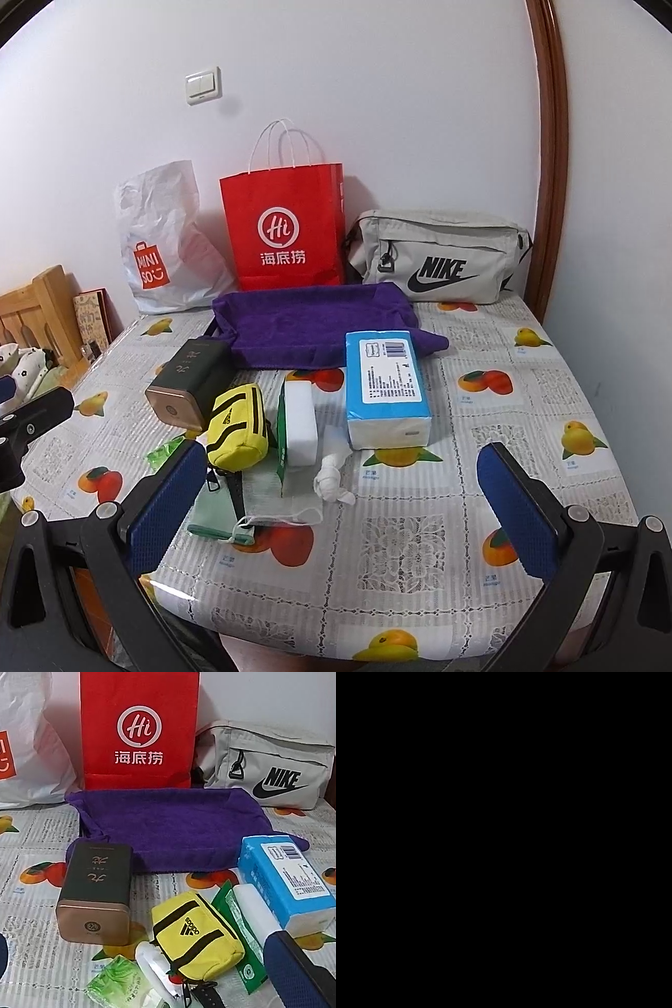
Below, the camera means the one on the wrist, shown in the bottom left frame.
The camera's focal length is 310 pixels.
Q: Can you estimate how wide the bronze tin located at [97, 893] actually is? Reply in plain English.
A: Roughly 7.7 cm.
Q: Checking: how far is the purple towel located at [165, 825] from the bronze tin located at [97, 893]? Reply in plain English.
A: That's roughly 26.2 cm.
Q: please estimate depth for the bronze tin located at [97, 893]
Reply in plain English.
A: Roughly 33.1 cm.
